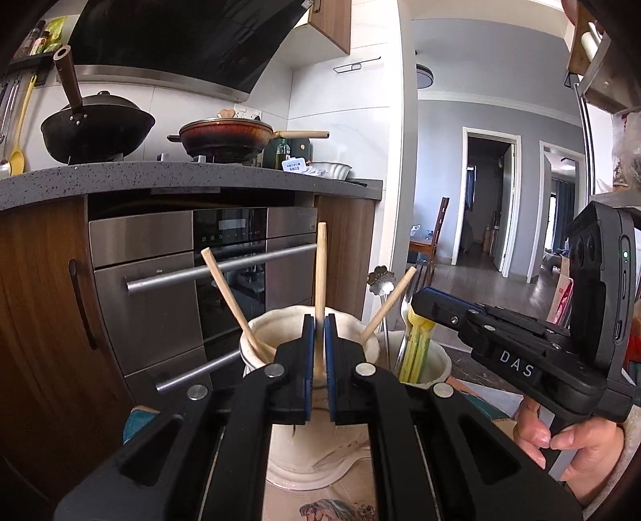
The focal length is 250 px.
Prompt: From the camera, how far is the cream ceramic holder @ (308, 445)?
1. 0.119 m
2. 0.085 m
Response: 1

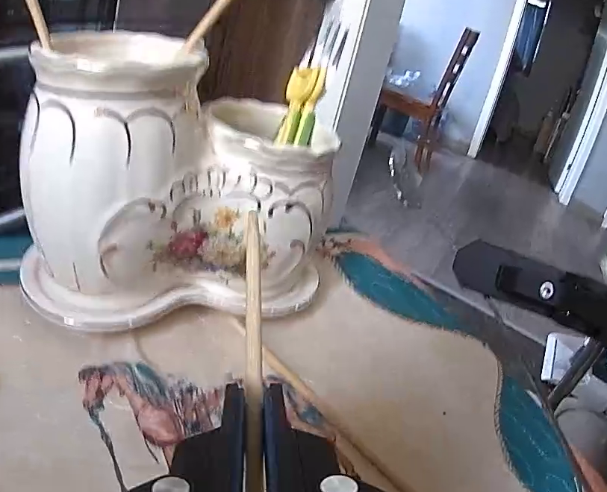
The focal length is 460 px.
Prompt: From the camera, how far is the tabletop @ (405, 338)?
1. 0.576 m
2. 0.311 m
Response: 2

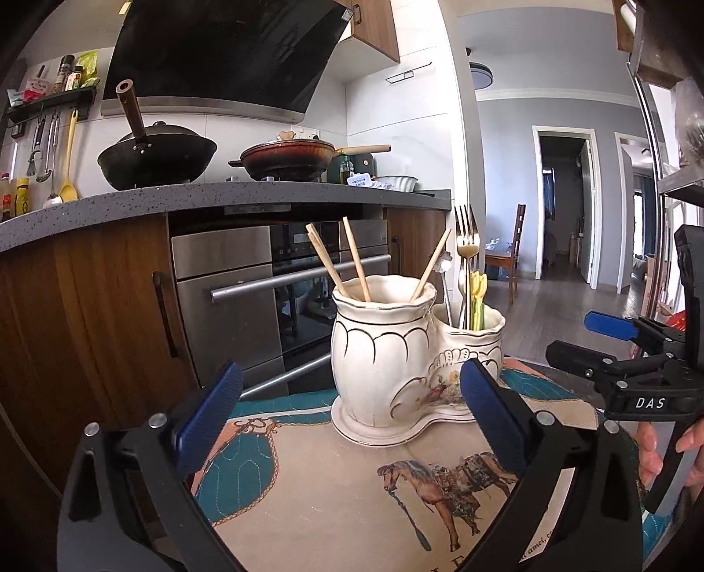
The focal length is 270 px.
Prompt: From the camera, how far is the surface at (325, 475)?
1. 0.199 m
2. 0.325 m
Response: 1

